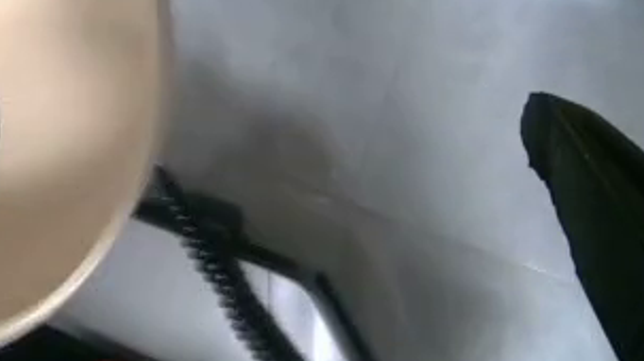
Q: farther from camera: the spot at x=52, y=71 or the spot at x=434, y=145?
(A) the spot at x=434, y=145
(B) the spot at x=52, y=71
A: (A)
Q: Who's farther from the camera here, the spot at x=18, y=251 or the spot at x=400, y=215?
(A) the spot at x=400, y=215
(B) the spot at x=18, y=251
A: (A)
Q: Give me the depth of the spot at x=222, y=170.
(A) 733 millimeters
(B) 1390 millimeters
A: (A)
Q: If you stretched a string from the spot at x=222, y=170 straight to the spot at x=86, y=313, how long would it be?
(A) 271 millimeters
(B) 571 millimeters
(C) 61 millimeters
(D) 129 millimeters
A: (A)
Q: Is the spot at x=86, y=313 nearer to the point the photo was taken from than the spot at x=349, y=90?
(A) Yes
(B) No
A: (A)
